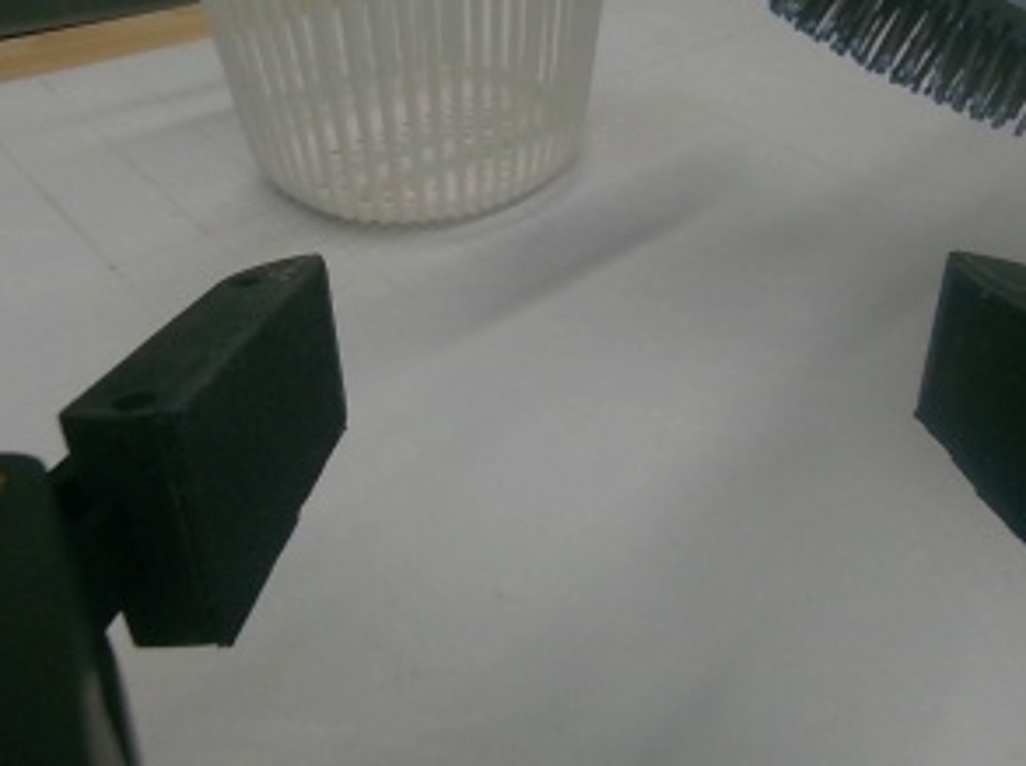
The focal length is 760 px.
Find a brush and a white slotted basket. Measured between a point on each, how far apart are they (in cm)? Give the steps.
Brush: pixel (1010, 19), depth: about 16.7 cm
White slotted basket: pixel (407, 33), depth: about 21.3 cm
Difference in the image plane: about 14.5 cm
Depth difference = 21.3 - 16.7 = 4.6 cm
Total distance = sqrt(difference in the image plane^2 + depth difference^2) = sqrt(14.5^2 + 4.6^2) = 15.2 cm
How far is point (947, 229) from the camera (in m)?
0.295
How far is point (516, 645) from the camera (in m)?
0.158
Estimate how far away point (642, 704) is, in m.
0.151
